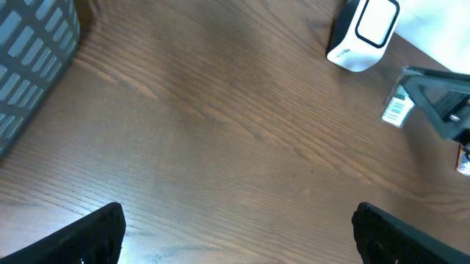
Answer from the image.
Prompt: Please estimate how far the grey basket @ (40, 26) lies ahead of the gripper tips along its pointing axis. (Unit: cm) Round it. Don't use digits.
Response: fifteen centimetres

Prompt: Tell me the sideways offset of the grey basket relative to the end effector. (Unit: cm) Round it. Don't use digits.
Response: left seventeen centimetres

